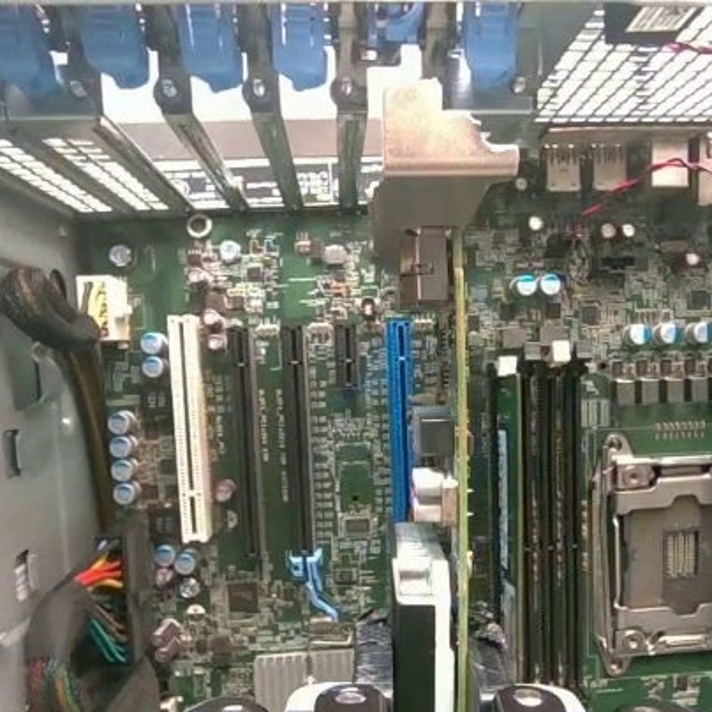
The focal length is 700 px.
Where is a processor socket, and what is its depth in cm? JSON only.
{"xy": [679, 538], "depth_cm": 28.6}
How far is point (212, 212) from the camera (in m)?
0.26
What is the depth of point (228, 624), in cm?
27.9
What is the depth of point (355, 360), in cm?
26.7
